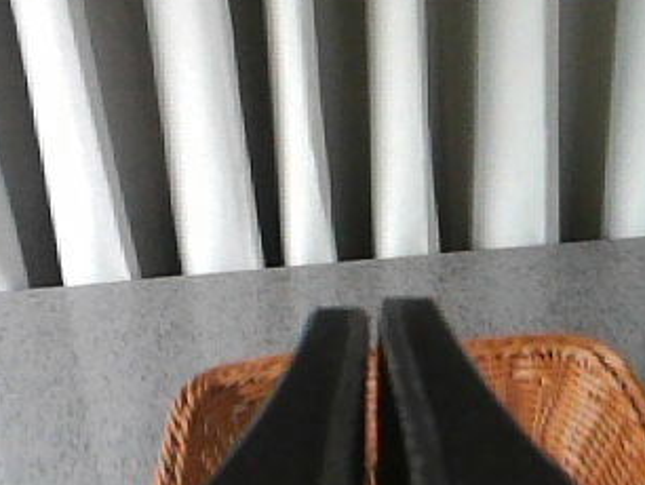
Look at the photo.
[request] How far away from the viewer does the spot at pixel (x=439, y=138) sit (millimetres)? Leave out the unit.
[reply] 778
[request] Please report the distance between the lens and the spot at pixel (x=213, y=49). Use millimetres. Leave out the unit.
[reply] 720
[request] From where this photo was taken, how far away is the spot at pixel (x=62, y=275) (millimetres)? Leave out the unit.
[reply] 813
